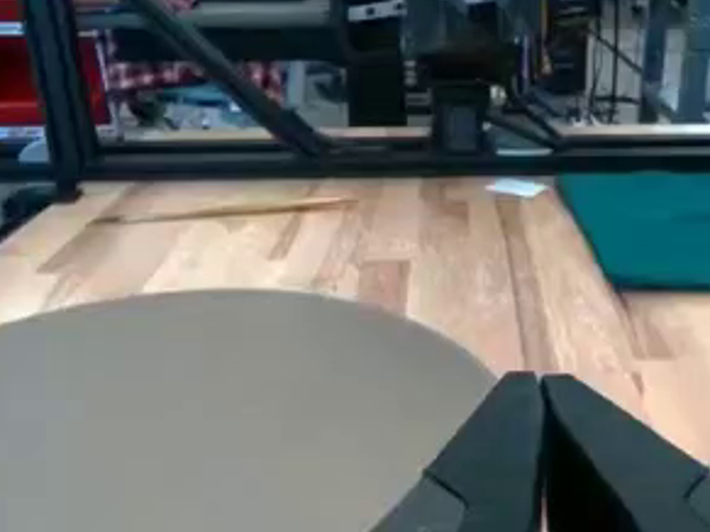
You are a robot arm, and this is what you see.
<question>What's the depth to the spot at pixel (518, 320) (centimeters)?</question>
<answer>about 47.7 centimeters</answer>
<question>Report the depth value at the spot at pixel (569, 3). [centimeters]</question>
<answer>about 55.8 centimeters</answer>
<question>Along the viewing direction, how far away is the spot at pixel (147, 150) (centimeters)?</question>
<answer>about 80.6 centimeters</answer>
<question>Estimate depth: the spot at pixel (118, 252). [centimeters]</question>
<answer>about 61.7 centimeters</answer>
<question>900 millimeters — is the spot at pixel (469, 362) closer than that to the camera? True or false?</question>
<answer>true</answer>
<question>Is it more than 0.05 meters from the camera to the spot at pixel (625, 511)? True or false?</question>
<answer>true</answer>
